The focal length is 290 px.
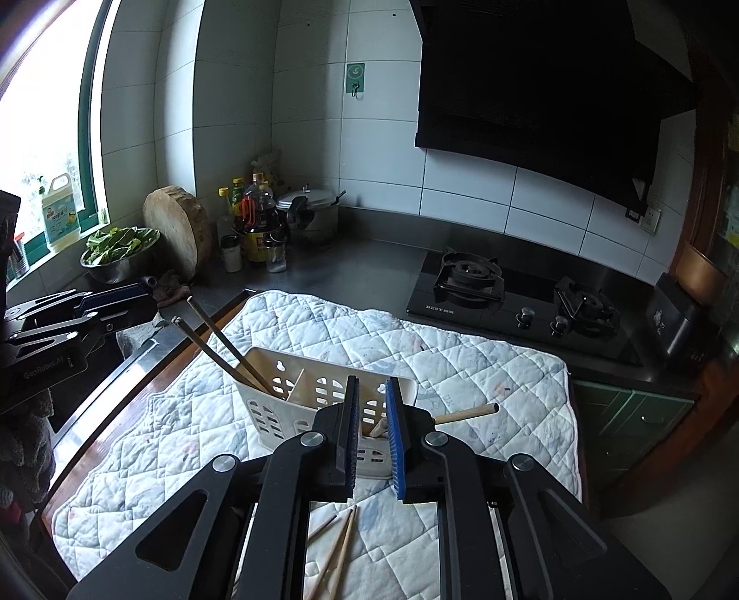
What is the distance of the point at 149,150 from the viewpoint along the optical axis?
2.224ft

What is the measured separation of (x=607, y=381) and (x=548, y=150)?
71.6cm

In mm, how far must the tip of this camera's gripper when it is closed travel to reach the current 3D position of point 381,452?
198

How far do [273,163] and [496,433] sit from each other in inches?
46.75

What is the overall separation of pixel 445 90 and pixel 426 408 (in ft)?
2.948

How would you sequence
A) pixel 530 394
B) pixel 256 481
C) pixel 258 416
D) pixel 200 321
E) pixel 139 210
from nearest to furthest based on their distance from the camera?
pixel 256 481
pixel 258 416
pixel 530 394
pixel 200 321
pixel 139 210

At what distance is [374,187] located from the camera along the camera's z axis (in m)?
1.006

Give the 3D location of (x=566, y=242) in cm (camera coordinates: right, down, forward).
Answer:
(74.8, -27.1, 85.8)

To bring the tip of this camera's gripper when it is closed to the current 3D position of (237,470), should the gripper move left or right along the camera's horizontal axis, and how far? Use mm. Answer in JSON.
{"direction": "left", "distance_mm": 36}

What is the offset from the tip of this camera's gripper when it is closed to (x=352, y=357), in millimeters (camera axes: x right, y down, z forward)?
(-31, 42, 389)

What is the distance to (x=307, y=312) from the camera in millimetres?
622

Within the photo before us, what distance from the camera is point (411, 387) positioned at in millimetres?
290

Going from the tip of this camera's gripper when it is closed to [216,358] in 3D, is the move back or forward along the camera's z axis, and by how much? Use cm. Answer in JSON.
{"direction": "forward", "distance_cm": 11.3}

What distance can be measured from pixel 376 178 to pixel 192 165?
66.1cm

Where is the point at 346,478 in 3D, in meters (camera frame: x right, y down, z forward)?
(-0.006, 0.043, 0.066)

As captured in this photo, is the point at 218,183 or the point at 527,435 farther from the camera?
the point at 218,183

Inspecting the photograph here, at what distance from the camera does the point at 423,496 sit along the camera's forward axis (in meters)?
0.063

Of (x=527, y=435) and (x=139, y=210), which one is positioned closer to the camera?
(x=527, y=435)

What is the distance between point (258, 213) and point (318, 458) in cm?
84.1

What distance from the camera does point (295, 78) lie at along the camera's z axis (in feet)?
2.702

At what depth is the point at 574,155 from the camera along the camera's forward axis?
632 mm

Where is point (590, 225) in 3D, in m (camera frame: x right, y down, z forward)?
(0.831, -0.332, 0.783)

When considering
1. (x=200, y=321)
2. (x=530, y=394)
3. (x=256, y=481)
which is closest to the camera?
(x=256, y=481)

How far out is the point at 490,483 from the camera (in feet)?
0.204

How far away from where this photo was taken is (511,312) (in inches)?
28.42

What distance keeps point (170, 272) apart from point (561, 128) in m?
1.319

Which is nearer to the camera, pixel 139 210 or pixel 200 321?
pixel 200 321
